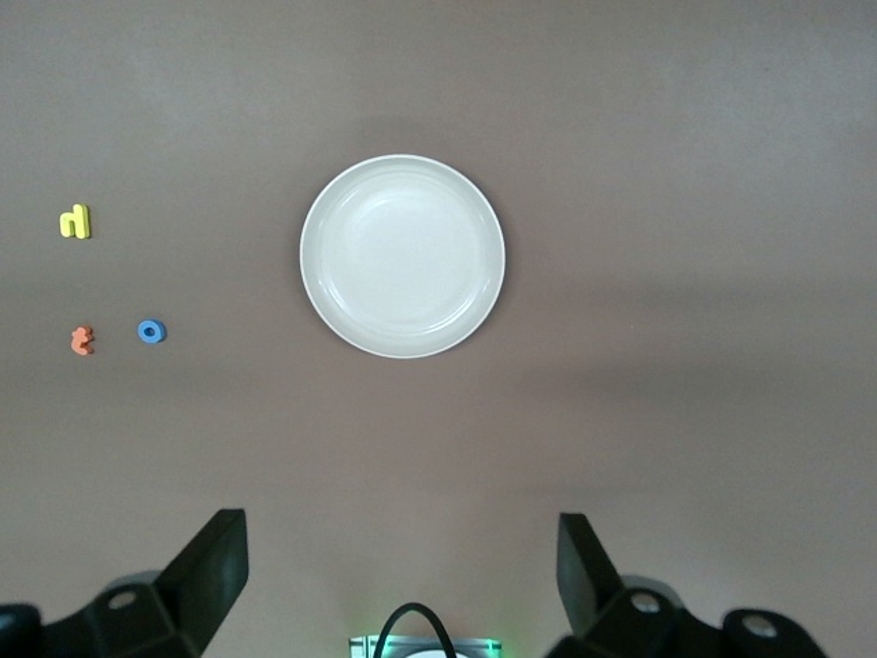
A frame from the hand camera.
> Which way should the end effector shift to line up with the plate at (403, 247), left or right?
Left.
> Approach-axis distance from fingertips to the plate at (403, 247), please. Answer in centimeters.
38.2 cm.
